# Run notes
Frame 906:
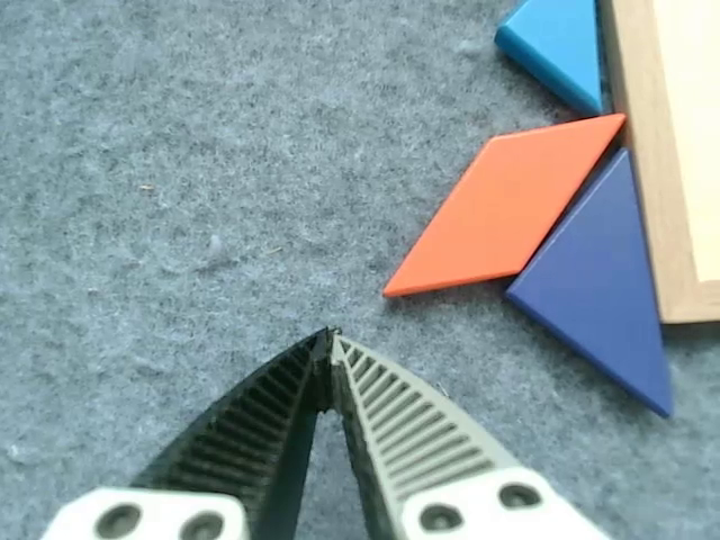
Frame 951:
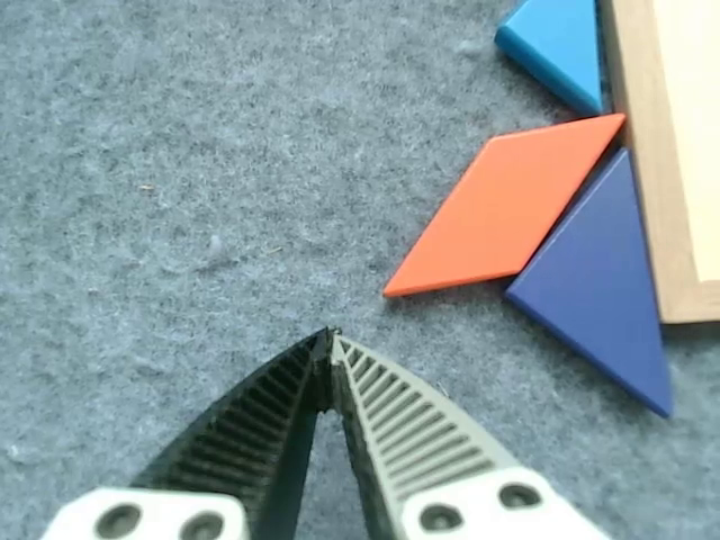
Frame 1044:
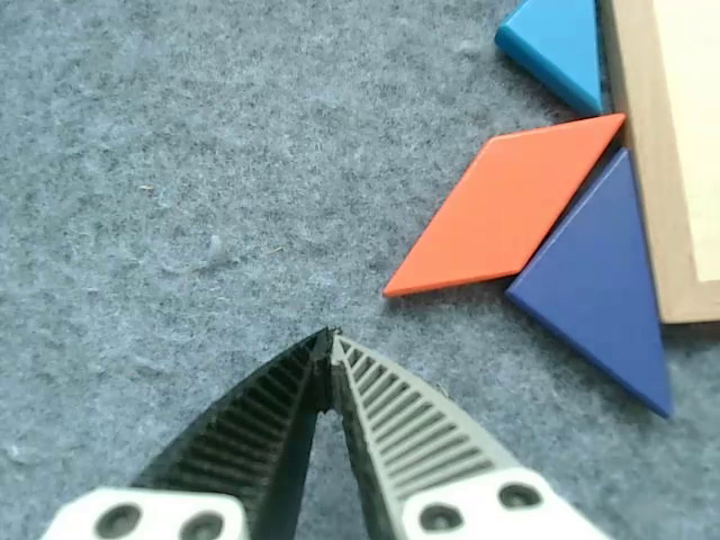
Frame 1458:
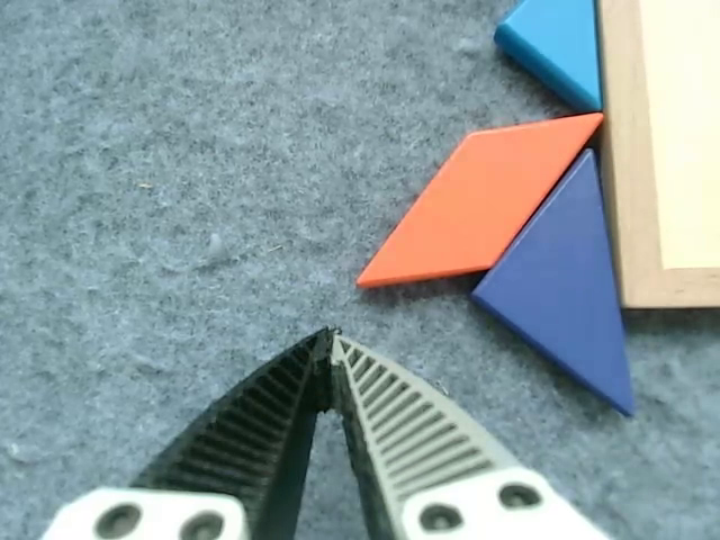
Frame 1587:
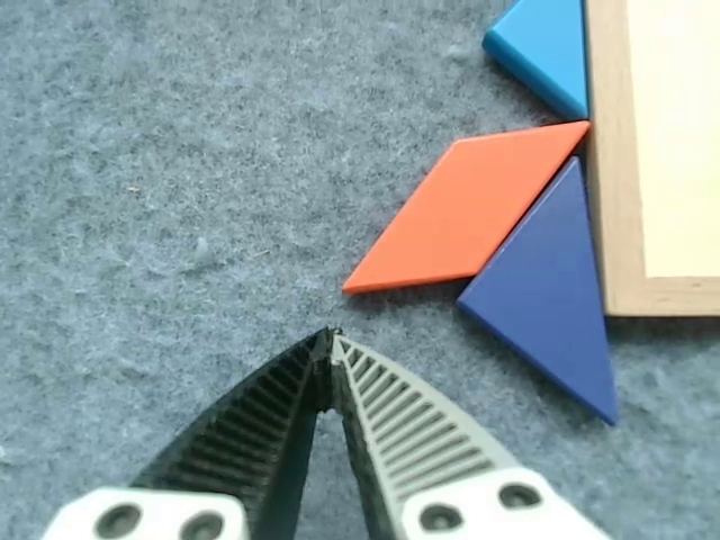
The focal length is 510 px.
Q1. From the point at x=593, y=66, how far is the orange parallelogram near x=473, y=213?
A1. The real-world distance between the point at x=593, y=66 and the orange parallelogram near x=473, y=213 is approximately 4.7 centimetres.

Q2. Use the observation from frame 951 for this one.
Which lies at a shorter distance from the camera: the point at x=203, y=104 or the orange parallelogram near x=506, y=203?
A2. From the camera's viewpoint, the closer of the point at x=203, y=104 and the orange parallelogram near x=506, y=203 is the orange parallelogram near x=506, y=203.

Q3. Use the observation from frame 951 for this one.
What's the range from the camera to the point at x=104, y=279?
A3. From where the picture was taken, the point at x=104, y=279 is about 14.6 centimetres away.

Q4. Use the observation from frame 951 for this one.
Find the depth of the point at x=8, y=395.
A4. The distance from the camera to the point at x=8, y=395 is 14.7 centimetres.

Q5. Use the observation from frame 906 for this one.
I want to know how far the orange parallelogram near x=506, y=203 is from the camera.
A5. Measured from the camera, the orange parallelogram near x=506, y=203 is 12.5 centimetres away.

